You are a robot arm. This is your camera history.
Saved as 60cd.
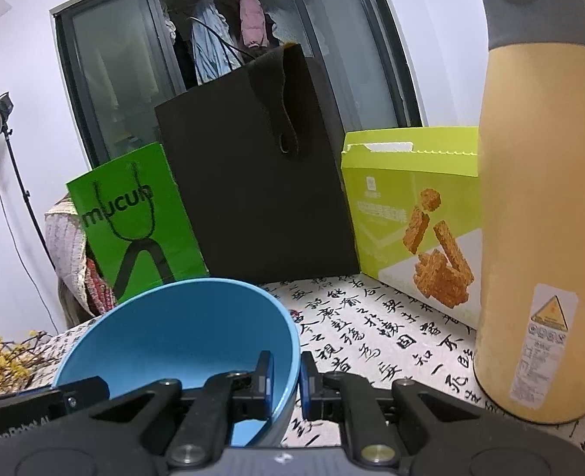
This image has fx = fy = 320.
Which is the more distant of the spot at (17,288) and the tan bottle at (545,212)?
the spot at (17,288)
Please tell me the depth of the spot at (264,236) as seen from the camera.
approximately 496 mm
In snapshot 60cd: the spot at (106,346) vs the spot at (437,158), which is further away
the spot at (437,158)
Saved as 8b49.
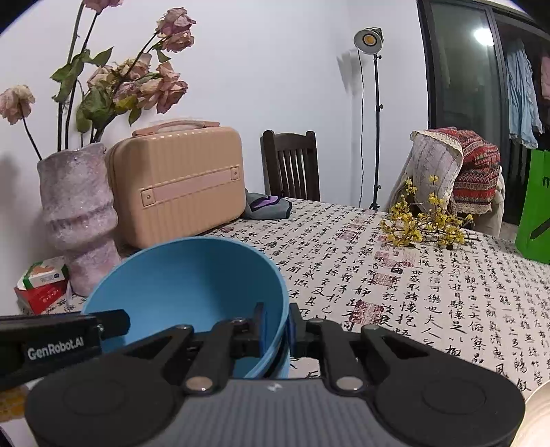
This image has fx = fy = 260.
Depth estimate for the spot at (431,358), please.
approximately 62 mm
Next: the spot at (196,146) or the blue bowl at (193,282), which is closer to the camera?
the blue bowl at (193,282)
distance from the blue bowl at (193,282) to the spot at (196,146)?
approximately 388 mm
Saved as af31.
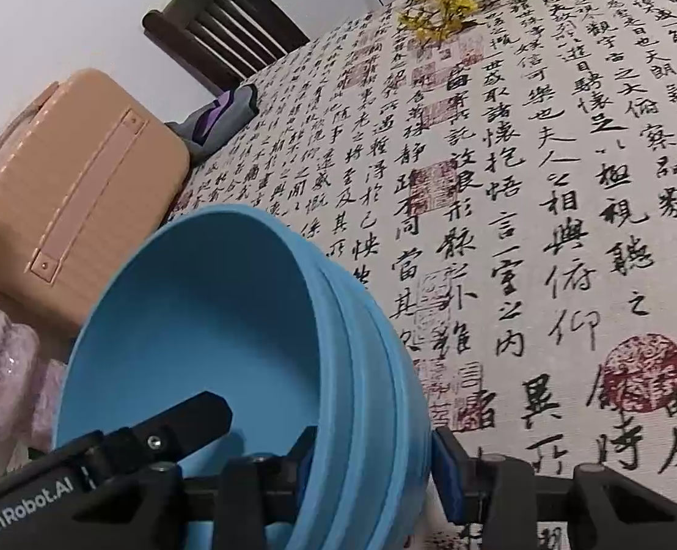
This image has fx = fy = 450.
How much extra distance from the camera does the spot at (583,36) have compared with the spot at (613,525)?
approximately 275 mm
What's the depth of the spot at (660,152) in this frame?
approximately 225 mm
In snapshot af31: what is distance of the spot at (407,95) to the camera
approximately 425 mm
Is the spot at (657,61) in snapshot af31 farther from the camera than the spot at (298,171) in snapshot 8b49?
no
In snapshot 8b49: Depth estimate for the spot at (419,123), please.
approximately 1534 mm
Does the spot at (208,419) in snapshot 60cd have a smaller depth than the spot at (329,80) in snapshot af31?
yes
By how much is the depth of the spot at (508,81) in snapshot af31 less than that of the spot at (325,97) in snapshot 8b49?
1003 mm
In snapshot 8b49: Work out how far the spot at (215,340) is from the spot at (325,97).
approximately 1619 mm
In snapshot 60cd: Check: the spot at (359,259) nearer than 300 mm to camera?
no
